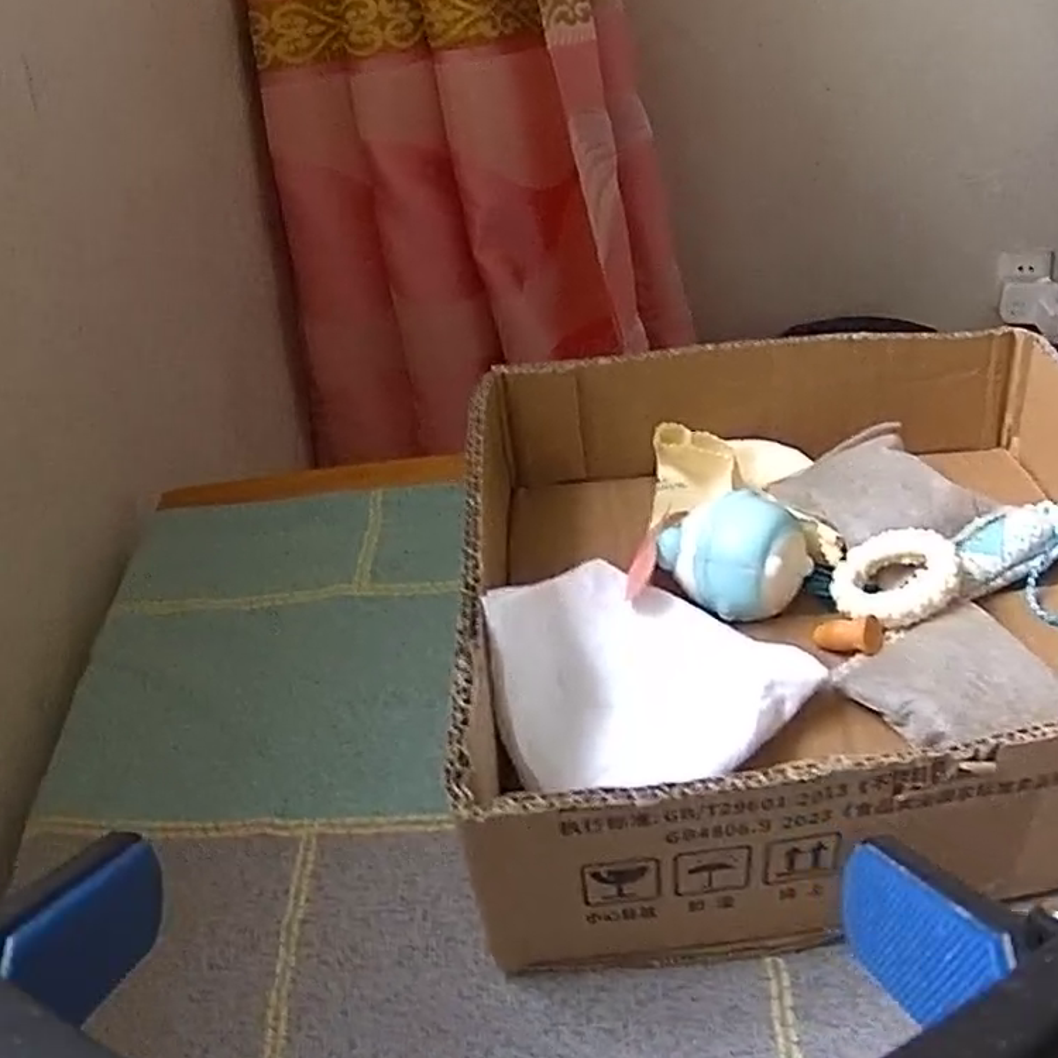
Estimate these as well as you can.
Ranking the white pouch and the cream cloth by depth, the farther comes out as the cream cloth.
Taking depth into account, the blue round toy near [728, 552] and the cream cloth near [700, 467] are 3.9 in apart.
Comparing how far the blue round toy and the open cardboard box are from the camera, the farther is the blue round toy.
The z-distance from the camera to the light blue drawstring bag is 14.5 in.
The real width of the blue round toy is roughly 1.9 in.
